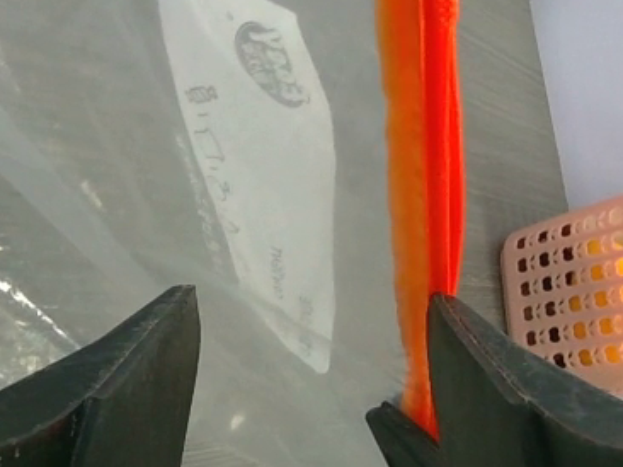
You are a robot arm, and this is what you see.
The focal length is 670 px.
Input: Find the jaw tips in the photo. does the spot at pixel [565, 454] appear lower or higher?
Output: The spot at pixel [565, 454] is lower in the photo.
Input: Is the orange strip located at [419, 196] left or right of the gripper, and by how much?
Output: 2 cm right or so.
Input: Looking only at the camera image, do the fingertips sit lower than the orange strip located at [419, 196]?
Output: Yes.
